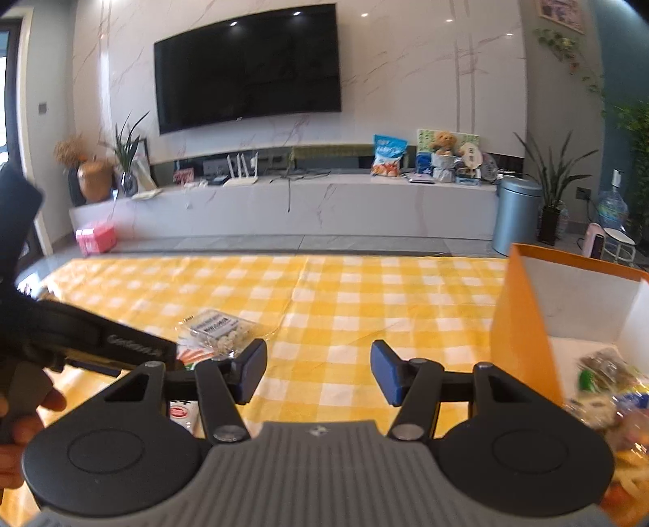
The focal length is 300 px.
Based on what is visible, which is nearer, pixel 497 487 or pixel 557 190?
pixel 497 487

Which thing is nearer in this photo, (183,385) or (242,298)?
(183,385)

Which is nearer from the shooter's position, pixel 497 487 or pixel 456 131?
pixel 497 487

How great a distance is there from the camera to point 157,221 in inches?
70.50

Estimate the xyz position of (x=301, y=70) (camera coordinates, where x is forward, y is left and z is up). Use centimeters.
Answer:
(142.0, 10.1, 113.1)

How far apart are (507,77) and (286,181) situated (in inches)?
60.42

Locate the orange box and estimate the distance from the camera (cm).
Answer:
(523, 324), 19.7 cm

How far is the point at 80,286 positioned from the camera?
0.477 meters

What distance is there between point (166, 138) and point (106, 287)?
5.754 feet

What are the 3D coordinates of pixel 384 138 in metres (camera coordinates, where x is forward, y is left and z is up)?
(1.624, -0.374, 0.787)

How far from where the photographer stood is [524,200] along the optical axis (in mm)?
1241

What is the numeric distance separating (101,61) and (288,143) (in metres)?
1.806

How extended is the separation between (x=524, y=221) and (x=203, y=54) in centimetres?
206.3

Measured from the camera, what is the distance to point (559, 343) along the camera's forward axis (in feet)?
0.939

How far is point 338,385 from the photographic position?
281 millimetres

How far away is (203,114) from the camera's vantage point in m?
1.596

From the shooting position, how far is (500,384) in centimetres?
7.4

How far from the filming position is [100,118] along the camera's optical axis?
1.704 metres
